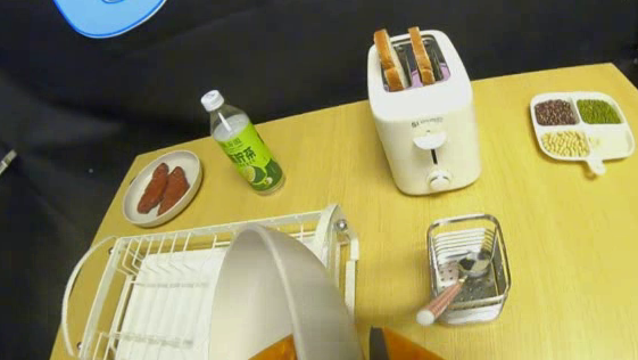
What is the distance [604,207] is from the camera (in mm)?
368

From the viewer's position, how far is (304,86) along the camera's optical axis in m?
0.74

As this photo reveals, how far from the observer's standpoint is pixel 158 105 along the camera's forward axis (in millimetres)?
783

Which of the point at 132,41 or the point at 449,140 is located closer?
the point at 449,140

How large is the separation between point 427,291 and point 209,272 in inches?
12.12

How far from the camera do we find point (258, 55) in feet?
2.25

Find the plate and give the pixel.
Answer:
[293, 317]

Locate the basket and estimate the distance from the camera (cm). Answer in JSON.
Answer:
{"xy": [467, 268], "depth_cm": 36.6}

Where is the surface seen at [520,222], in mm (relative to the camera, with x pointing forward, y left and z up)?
(409, -247, -60)

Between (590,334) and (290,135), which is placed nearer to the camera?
(590,334)

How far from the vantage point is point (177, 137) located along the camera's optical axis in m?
0.86

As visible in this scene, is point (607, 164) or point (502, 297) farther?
point (607, 164)

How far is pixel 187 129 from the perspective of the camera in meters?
0.84

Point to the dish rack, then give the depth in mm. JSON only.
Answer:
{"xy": [123, 305], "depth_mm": 531}

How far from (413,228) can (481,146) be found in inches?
7.38

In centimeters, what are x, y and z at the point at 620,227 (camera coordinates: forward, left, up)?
(33.9, -36.2, -6.5)

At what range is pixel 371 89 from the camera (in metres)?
0.44

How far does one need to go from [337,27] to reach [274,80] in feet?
0.59

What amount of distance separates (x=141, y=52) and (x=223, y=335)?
27.04 inches

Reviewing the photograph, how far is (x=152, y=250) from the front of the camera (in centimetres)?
59.4
